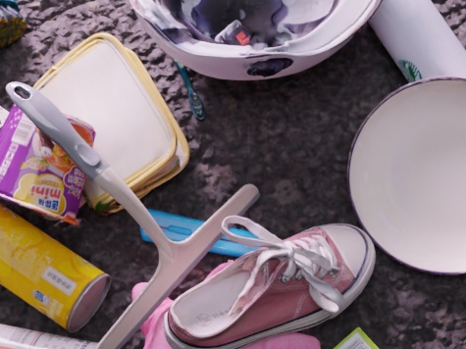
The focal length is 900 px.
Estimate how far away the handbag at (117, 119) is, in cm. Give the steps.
Endpoints: (68, 53), (150, 192)
Actual size ≈ 16.9 cm
Apparent size = sqrt((150 - 68)^2 + (192 - 53)^2) = 161 px
Distance from the camera = focal length * actual size / apparent size = 900 * 16.9 / 161 = 94.5 cm
